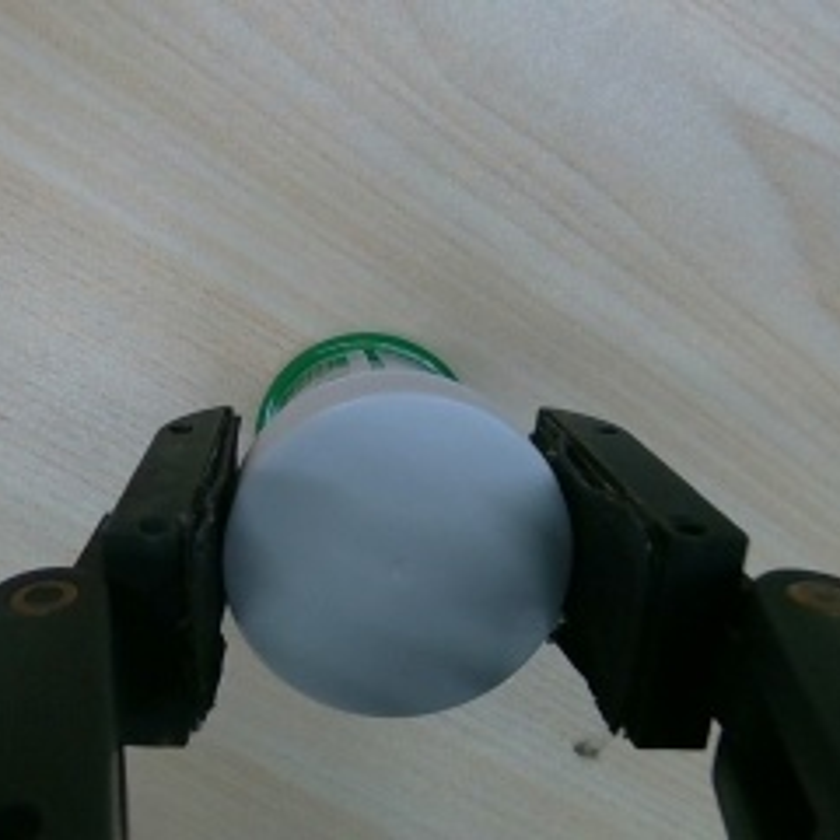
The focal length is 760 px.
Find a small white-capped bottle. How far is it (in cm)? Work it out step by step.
Pixel: (393, 568)
Edge pixels: (320, 702), (475, 392)
Span in the image = √((475 − 320)² + (702 − 392)²) = 347 px
Actual span ≈ 3.8 cm
Distance from the camera = focal length × actual span / span in the image = 760 × 3.8 / 347 = 8.3 cm
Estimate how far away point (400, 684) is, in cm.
8.2
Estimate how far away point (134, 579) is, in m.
0.070
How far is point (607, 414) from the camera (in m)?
0.139
